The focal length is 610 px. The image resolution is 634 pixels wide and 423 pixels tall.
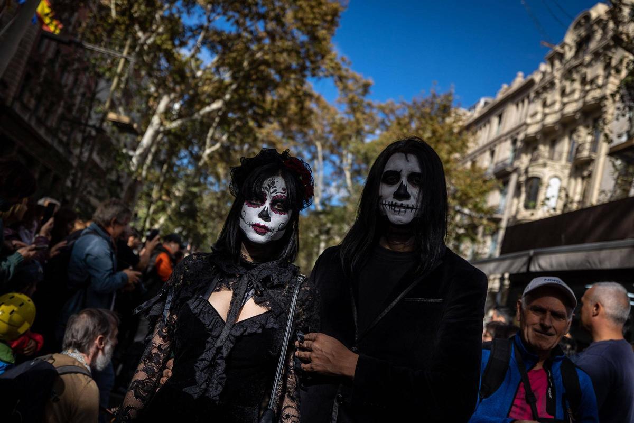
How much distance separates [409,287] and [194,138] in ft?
61.6

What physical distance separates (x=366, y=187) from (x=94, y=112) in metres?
13.3

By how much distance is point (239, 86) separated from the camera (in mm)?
18094

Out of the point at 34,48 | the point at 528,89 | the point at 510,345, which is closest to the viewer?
the point at 510,345

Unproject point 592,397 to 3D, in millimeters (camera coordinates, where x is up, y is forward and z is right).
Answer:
(-1026, 3383, 1522)

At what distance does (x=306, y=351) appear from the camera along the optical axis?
7.93ft

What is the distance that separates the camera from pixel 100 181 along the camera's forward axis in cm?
1619

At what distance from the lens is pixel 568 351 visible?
5461mm

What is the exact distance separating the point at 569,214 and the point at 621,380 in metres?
5.60

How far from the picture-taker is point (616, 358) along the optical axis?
406 cm

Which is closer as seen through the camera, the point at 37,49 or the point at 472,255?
the point at 37,49

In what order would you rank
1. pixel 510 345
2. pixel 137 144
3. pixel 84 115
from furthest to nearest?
pixel 137 144, pixel 84 115, pixel 510 345

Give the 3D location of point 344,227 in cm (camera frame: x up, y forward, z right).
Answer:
(-75, 2941, 131)

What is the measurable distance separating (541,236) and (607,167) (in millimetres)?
20636

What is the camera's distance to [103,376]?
5242 millimetres

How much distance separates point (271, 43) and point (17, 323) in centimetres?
1445

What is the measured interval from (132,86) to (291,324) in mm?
18708

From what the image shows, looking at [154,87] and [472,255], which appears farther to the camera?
[472,255]

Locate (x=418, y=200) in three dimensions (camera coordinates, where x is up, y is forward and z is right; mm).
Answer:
(49, 2766, 459)

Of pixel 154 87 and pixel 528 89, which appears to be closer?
pixel 154 87

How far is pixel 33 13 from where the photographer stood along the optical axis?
7.91 m

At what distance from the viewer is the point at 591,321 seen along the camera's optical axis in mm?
4383

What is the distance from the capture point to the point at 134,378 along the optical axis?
255cm
